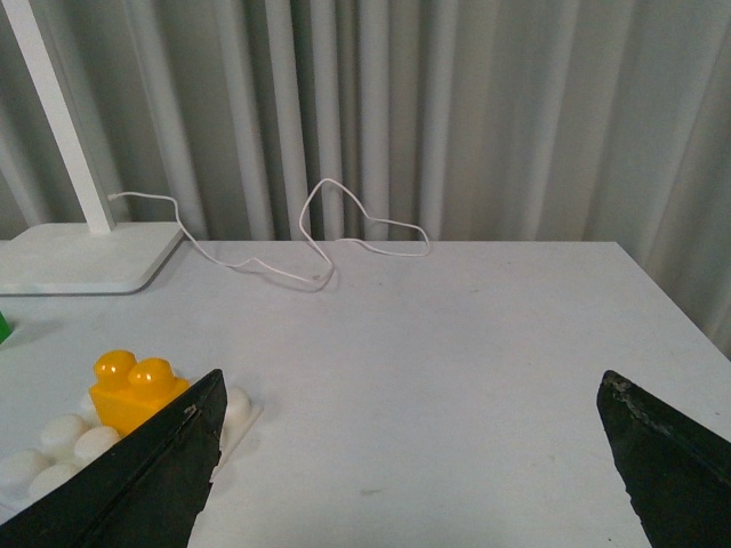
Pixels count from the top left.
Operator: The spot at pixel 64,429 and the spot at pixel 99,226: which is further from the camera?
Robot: The spot at pixel 99,226
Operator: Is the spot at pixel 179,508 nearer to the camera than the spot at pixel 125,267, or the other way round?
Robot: The spot at pixel 179,508
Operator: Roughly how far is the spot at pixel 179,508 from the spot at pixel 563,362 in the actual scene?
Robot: 377 mm
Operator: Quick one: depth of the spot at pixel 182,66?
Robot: 548 mm
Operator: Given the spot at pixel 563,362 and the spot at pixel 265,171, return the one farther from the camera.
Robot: The spot at pixel 265,171
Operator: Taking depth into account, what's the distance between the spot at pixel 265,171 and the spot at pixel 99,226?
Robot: 228 mm
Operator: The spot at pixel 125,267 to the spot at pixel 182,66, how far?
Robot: 252 mm
